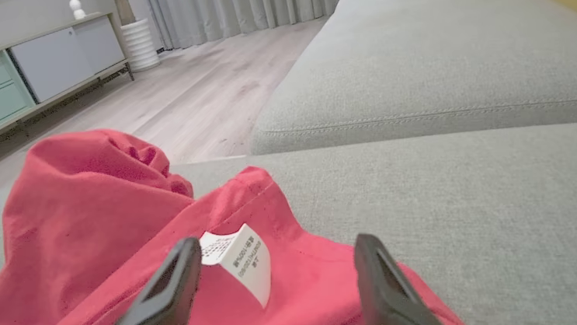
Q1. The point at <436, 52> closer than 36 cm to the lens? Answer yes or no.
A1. no

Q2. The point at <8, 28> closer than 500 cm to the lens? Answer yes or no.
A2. yes

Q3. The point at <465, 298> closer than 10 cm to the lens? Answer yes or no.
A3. no

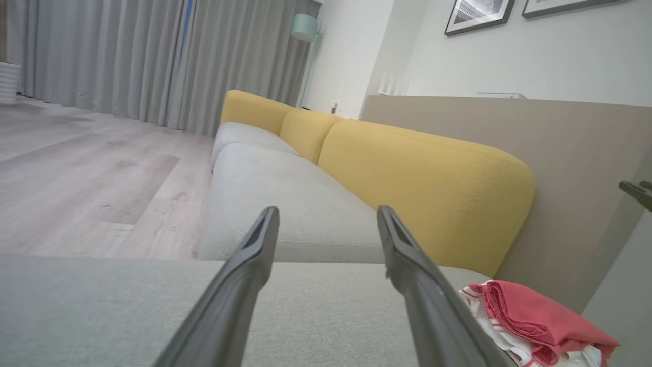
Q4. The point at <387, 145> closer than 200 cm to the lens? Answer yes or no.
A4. yes

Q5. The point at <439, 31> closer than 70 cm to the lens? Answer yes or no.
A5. no

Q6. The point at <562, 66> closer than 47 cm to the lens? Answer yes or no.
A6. no

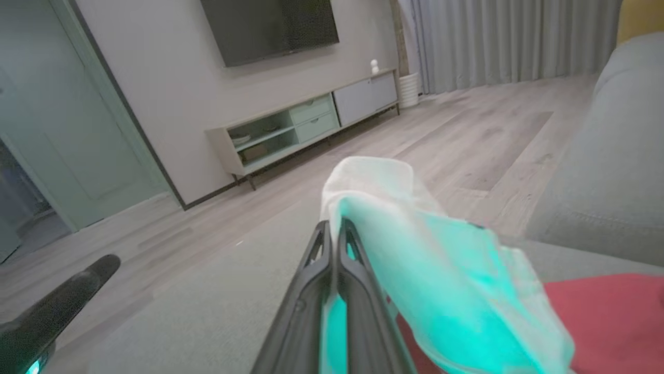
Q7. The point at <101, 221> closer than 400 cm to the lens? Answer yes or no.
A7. yes

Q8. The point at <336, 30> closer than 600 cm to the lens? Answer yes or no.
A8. yes

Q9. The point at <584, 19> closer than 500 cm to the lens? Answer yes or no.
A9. yes

